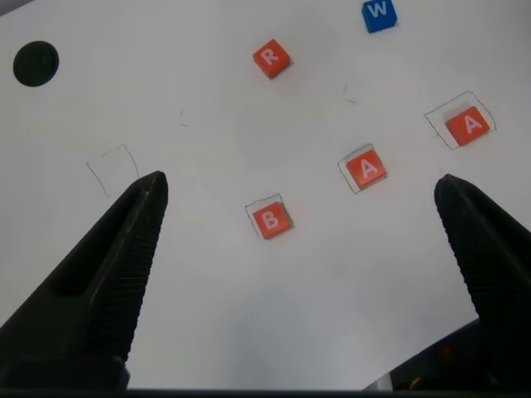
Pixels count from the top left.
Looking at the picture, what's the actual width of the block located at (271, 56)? 3.1 centimetres
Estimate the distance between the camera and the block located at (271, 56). 38.8 centimetres
